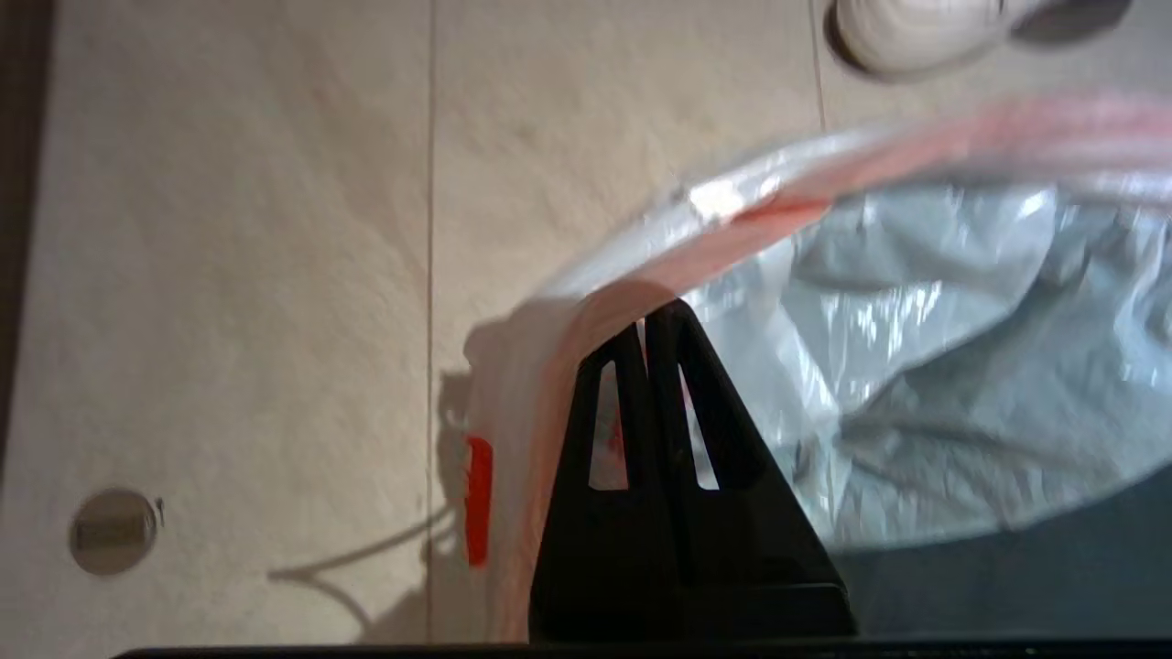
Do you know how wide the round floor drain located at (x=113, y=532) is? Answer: About 64mm.
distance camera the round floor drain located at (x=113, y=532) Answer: It's roughly 451mm from the lens.
